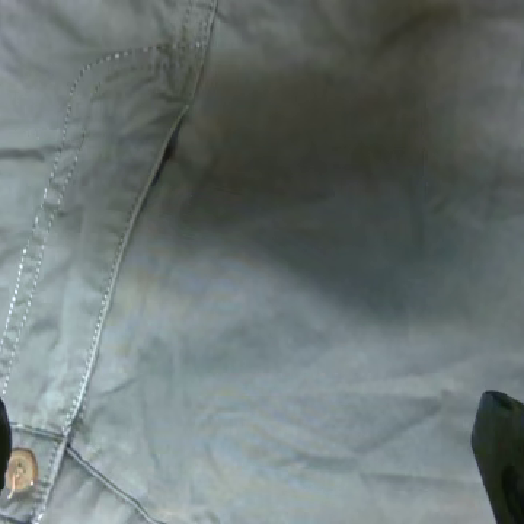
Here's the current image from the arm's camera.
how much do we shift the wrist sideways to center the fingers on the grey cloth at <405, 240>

About 0.060 m right.

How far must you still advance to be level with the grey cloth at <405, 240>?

0.087 m along the approach axis.

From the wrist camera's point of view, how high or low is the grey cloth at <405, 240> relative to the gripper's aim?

That's 0.006 m up, gripper frame.

